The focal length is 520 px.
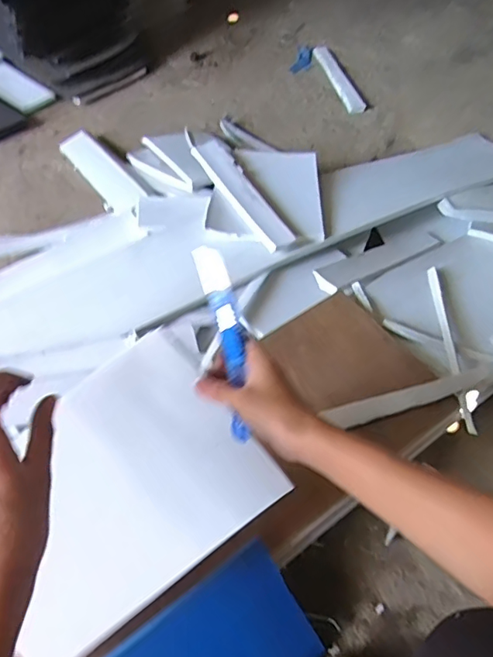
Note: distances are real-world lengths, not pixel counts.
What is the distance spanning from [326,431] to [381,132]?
3.055 ft

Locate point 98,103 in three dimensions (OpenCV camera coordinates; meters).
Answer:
(-0.339, -0.517, 1.184)

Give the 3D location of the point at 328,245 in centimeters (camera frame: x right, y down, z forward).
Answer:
(13.1, -13.2, 82.6)

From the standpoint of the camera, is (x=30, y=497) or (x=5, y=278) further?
(x=5, y=278)

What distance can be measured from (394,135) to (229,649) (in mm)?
1014

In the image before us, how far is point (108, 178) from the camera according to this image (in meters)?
1.002

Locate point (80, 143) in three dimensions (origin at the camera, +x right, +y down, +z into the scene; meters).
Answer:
(-0.343, -0.381, 1.062)

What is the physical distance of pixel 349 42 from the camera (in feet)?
4.544

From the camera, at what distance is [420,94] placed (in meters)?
1.147

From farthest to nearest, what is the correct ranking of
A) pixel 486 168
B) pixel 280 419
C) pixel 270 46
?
pixel 270 46 → pixel 486 168 → pixel 280 419

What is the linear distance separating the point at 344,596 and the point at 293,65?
1.217 m

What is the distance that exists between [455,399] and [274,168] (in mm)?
503

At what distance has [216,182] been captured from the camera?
883mm

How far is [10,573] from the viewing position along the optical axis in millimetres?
287

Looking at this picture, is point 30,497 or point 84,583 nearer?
point 30,497

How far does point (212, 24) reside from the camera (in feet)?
4.772

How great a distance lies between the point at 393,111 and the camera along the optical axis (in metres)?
1.157

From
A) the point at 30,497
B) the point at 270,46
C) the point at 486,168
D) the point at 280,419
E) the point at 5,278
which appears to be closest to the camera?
the point at 30,497

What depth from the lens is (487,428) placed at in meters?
0.700

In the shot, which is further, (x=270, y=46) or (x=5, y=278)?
(x=270, y=46)

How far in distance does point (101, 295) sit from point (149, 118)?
53.5 centimetres

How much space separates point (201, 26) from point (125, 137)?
0.576 metres

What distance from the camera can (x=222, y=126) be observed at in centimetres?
109.8
